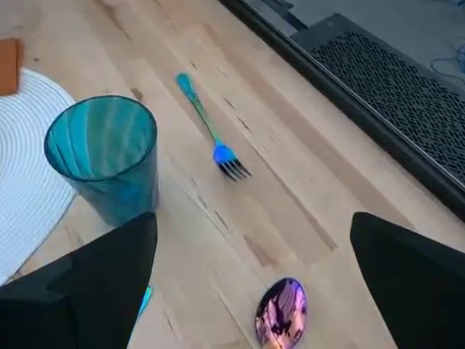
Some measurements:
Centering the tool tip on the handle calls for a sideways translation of 6.6 cm left.
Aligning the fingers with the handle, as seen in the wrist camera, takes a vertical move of 0.7 cm up.
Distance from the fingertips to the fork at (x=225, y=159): 27.5 cm.
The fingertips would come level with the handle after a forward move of 38.4 cm.
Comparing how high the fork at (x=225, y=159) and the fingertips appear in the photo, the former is higher.
